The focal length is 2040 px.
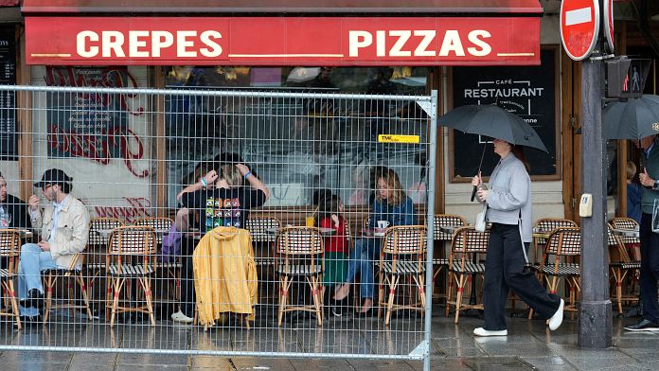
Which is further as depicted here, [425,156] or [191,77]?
[191,77]

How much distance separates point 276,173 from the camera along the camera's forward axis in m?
18.1

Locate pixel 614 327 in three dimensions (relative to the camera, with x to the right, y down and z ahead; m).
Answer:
(2.70, 1.35, 19.30)

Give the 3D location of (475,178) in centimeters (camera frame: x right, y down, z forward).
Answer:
(128, -6, 1784)

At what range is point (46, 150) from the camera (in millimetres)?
17531

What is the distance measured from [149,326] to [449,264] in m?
4.41

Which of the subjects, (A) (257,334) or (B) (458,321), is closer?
(A) (257,334)

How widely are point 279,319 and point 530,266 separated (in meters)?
4.51

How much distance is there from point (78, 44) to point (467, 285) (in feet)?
17.7

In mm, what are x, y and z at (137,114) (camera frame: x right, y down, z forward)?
(-1669, -622, 17719)

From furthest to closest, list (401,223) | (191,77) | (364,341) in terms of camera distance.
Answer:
(191,77)
(401,223)
(364,341)

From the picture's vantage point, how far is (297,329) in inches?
642

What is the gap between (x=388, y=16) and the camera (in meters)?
18.7

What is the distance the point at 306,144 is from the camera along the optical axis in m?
17.7

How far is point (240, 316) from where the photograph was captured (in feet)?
51.3

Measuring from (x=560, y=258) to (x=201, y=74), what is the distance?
13.9 ft

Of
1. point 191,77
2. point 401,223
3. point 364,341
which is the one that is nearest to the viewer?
point 364,341

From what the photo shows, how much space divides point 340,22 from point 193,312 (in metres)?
3.12

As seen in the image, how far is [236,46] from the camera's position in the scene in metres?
18.6

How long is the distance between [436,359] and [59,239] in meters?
3.33

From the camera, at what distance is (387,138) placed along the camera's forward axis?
44.7 feet

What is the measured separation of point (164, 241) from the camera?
1939 cm
